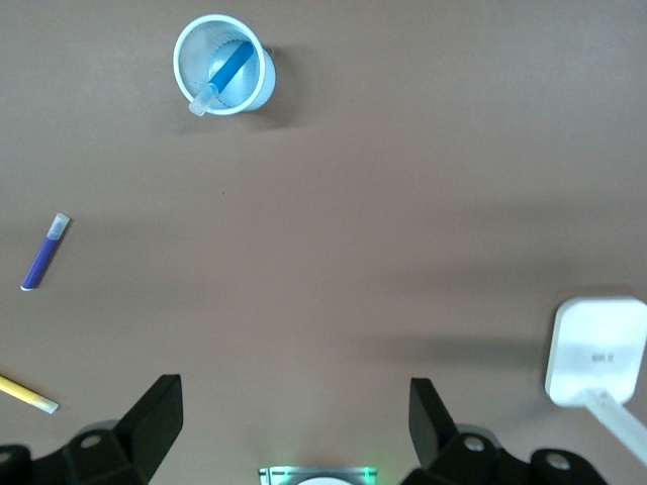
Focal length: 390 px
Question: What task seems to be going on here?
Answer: Probably putting markers into a cup.

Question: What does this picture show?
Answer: Two black gripper jaws are over a plain greyish-brown surface with a pale blue cup holding a blue marker, a purple-blue marker, part of a yellow marker-like stick, and a white rounded-square device.

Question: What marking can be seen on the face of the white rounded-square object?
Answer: It has a small line of grey lettering or a logo.

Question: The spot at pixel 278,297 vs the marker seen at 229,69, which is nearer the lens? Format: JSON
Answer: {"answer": "marker seen at 229,69"}

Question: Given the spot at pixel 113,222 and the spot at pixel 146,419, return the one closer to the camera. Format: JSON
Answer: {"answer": "spot at pixel 146,419"}

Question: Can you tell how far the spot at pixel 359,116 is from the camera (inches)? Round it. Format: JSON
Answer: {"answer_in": 19}

